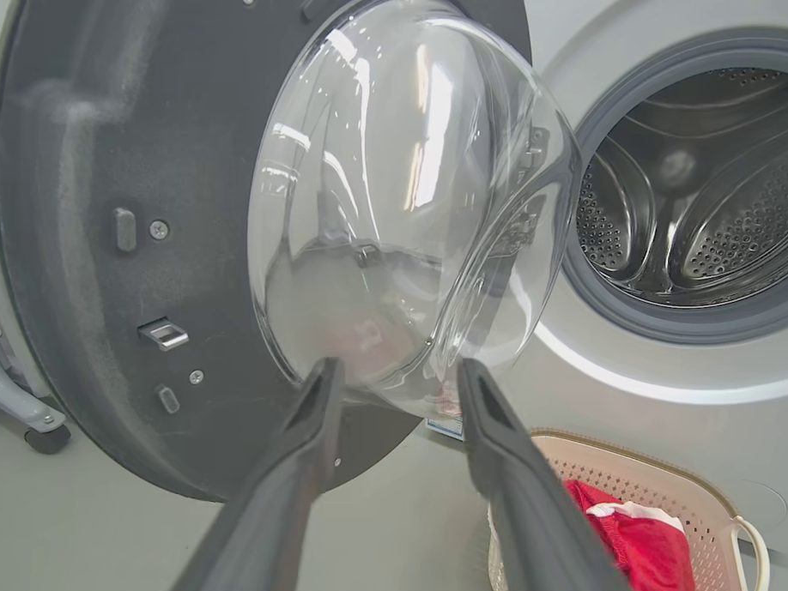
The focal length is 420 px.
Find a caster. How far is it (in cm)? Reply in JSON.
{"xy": [47, 443], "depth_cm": 67.8}
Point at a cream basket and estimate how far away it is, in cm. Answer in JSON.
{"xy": [638, 479], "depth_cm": 55.3}
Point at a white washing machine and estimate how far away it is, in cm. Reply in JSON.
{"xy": [741, 348], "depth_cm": 47.8}
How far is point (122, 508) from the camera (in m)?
0.594
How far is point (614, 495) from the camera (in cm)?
57.4
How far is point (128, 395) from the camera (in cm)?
17.1
